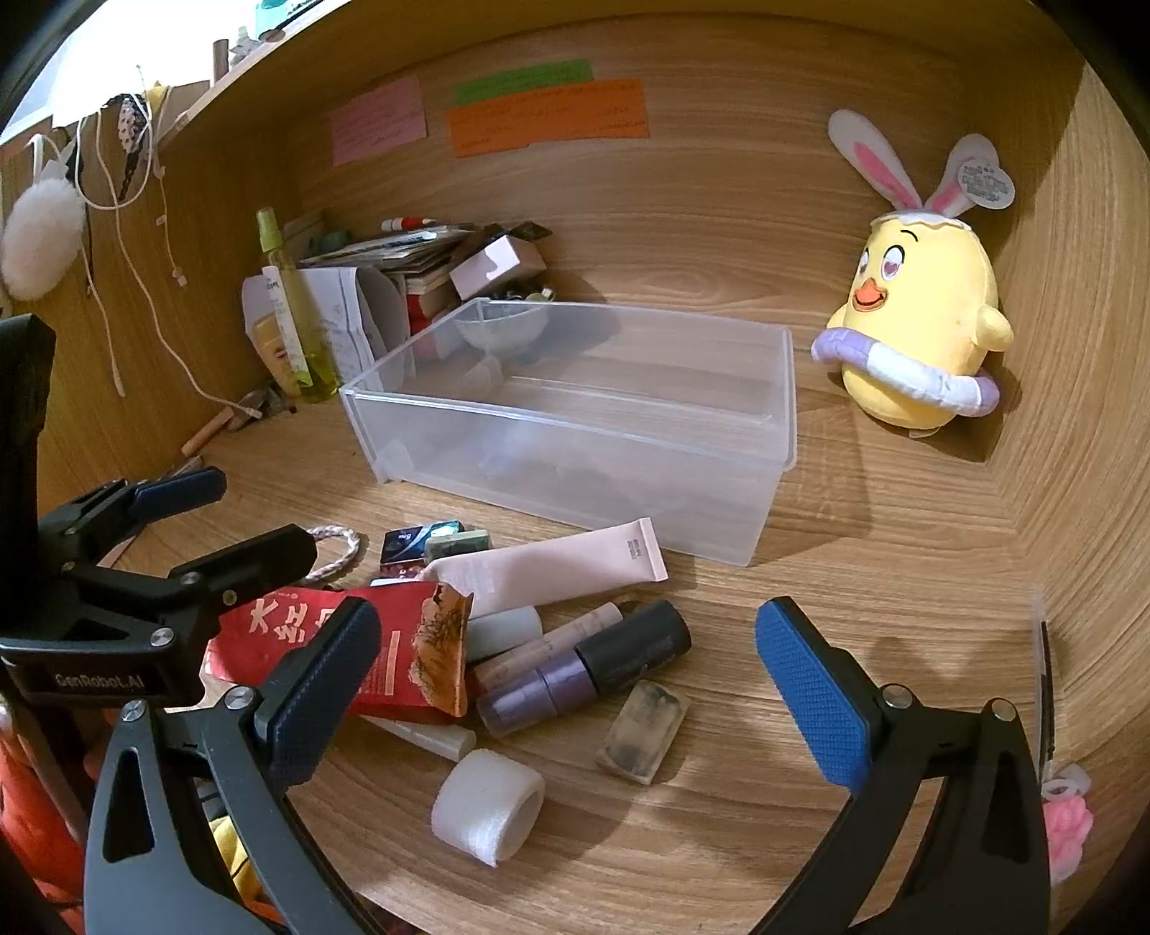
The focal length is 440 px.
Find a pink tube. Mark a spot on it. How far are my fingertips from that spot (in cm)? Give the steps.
Where the fingertips would meet: at (570, 600), depth: about 12.9 cm
Pink tube: at (554, 562), depth: about 20.8 cm
Ahead = object depth - fingertip depth = 20.8 - 12.9 = 7.9 cm
Right of the fingertips: about -0.7 cm
Down from the fingertips: about 0.3 cm
Distance = sqrt(ahead^2 + right^2 + down^2) = sqrt(7.9^2 + (-0.7)^2 + 0.3^2) = 7.9 cm
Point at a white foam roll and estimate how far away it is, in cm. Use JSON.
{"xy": [489, 803], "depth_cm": 11.0}
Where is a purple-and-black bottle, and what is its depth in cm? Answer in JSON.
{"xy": [583, 669], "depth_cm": 16.1}
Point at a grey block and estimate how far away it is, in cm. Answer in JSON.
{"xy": [644, 731], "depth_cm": 14.9}
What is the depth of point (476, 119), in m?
0.345
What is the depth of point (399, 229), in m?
0.437
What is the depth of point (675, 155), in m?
0.322
